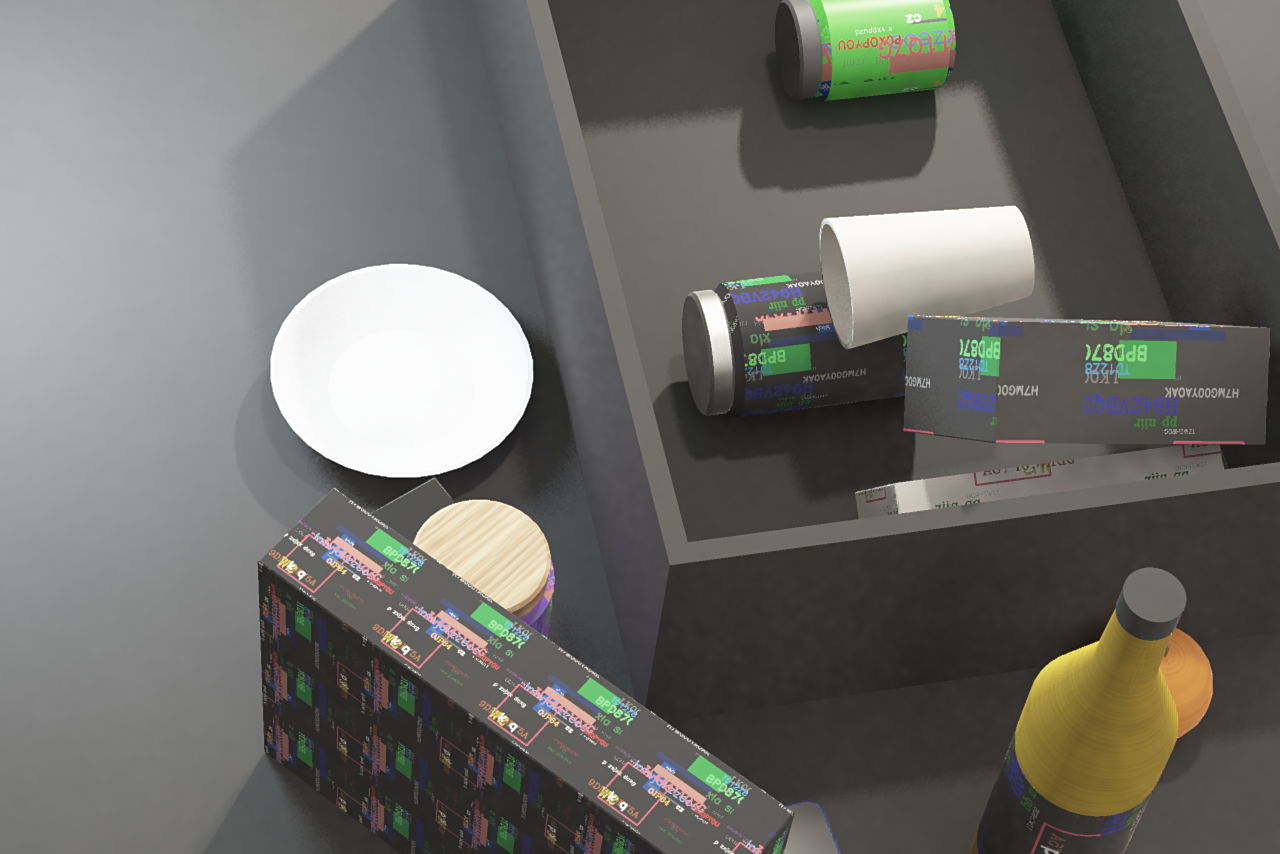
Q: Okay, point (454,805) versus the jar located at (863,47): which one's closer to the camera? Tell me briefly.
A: Point (454,805) is closer.
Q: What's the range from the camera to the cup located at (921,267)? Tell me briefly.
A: The camera is 172 cm from the cup located at (921,267).
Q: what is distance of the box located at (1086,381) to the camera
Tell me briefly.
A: I'd estimate 164 cm.
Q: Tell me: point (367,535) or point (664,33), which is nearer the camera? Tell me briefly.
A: Point (367,535) is in front.
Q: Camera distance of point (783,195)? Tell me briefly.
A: Roughly 193 cm.
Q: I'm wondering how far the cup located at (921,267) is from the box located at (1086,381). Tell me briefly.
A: Estimated: 13 cm.
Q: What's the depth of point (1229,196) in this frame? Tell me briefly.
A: That's 178 cm.
